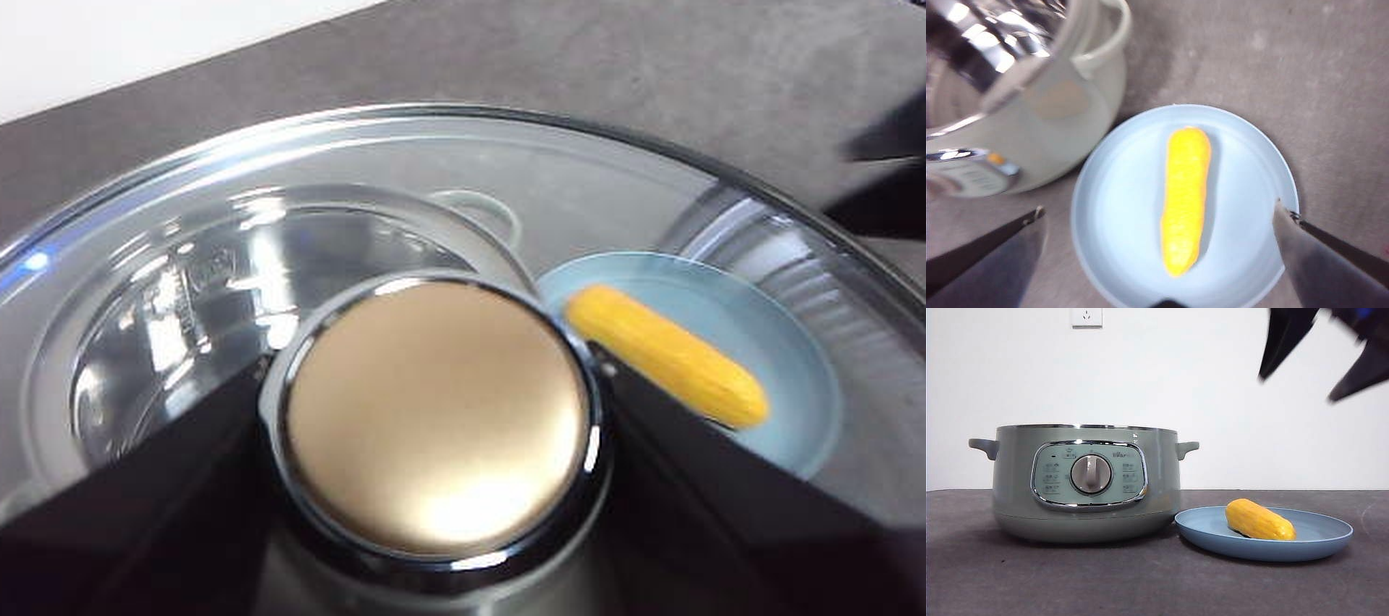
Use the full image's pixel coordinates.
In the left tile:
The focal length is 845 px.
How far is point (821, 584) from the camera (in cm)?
6.5
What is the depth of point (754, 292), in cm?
57.3
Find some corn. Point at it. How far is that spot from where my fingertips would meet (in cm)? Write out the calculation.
Where the fingertips would meet: pixel (434, 371), depth ≈ 13.3 cm
Corn: pixel (664, 354), depth ≈ 52.7 cm
Ahead = object depth − fingertip depth = 52.7 − 13.3 = 39.4 cm
Right of the fingertips ≈ 14.3 cm
Down from the fingertips ≈ 6.8 cm
Total distance = √(ahead² + right² + down²) = √(39.4² + 14.3² + 6.8²) = 42.5 cm
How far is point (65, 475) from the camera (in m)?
0.227
